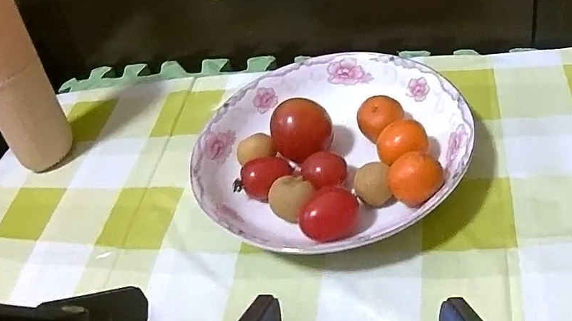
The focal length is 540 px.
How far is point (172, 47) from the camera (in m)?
0.489
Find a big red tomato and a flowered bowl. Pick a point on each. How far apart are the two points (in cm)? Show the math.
Big red tomato: at (300, 128), depth ~ 34.2 cm
Flowered bowl: at (454, 146), depth ~ 33.3 cm
Difference in the image plane ~ 9.8 cm
Depth difference = 34.2 - 33.3 = 0.9 cm
Total distance = sqrt(difference in the image plane**2 + depth difference**2) = sqrt(9.8**2 + 0.9**2) = 9.8 cm
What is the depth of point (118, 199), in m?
0.376
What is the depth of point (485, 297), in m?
0.282
